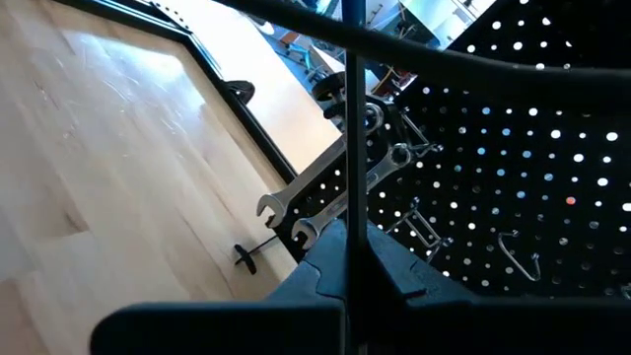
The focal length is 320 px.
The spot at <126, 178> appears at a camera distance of 319mm.
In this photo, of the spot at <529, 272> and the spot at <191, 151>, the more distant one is the spot at <191, 151>.
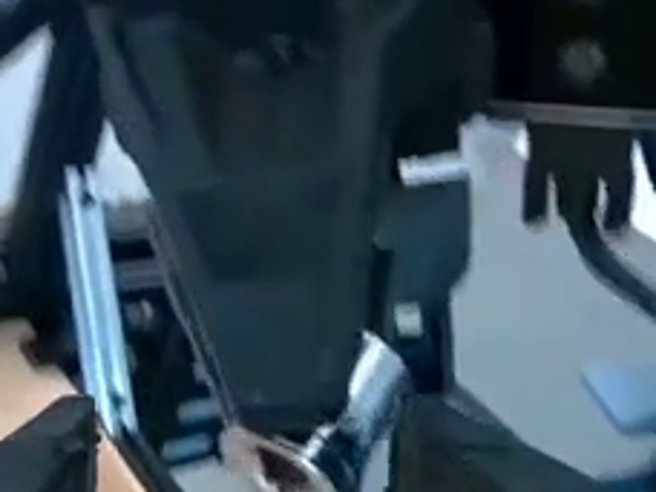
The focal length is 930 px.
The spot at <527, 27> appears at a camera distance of 187mm.
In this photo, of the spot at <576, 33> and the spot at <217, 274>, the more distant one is the spot at <576, 33>.
